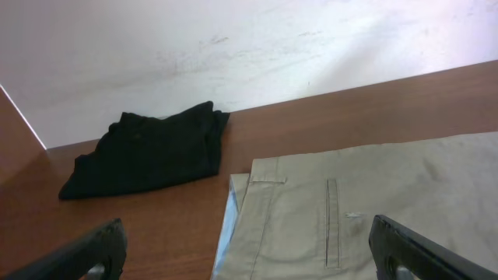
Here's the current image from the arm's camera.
> Is the black garment @ (154,154) positioned less than 10 in from the arm's fingertips? Reply YES or NO.
NO
